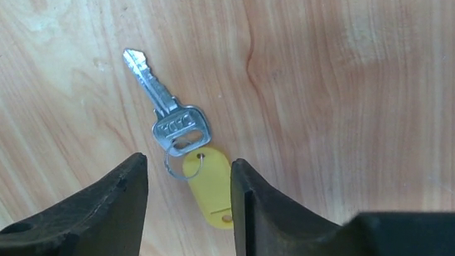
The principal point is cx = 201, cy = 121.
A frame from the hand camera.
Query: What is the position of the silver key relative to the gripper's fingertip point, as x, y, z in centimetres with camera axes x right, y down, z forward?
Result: -0.6, -2.2, 0.8
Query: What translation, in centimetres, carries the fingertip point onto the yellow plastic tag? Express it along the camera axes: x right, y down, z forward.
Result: 0.9, 1.5, 2.4
